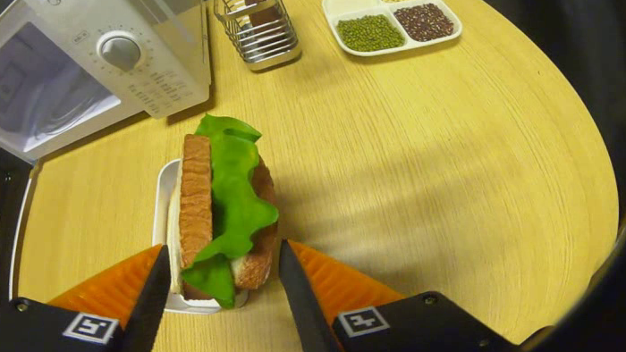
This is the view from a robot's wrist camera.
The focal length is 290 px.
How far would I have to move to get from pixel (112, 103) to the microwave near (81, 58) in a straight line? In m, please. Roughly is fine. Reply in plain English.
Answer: About 0.12 m apart.
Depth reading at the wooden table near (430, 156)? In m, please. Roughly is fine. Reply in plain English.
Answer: It's about 0.24 m away.
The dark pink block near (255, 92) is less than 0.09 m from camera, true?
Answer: I can't answer that: there isn't a dark pink block in the photo.
